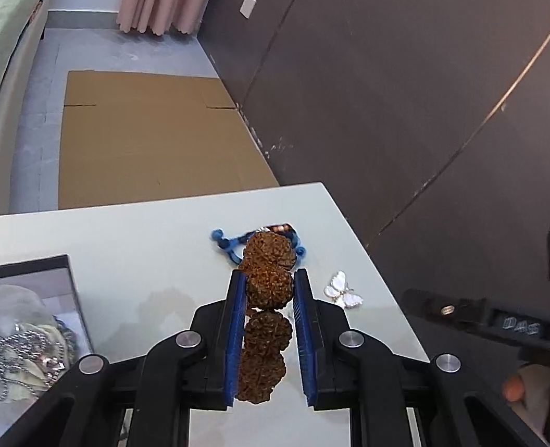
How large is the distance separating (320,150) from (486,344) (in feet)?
2.22

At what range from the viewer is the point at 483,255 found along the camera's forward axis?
1.817 ft

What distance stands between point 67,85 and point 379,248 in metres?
1.18

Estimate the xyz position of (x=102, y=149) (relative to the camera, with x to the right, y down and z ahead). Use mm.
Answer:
(-515, -215, 841)

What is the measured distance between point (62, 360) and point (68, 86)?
114.1 centimetres

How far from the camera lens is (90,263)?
0.745 feet

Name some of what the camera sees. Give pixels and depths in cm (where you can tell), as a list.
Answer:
- dark wall (423, 47): 58.4 cm
- white table (142, 250): 25.7 cm
- silver chain (25, 355)
- brown knobbly bead bracelet (266, 289)
- dark open box (5, 333)

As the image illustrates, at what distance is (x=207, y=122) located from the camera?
111.3 centimetres

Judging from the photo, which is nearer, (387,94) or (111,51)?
(387,94)

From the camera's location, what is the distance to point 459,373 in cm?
6.3

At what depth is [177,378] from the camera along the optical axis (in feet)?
0.21

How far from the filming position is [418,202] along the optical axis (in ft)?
2.20

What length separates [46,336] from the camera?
166 mm

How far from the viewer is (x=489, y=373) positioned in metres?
0.54

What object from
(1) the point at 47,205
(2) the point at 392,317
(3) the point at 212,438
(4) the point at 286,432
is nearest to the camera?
(3) the point at 212,438

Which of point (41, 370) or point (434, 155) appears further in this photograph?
point (434, 155)

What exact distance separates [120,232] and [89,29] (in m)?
1.55

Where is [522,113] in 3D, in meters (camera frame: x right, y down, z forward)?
(0.469, -0.194, 0.442)
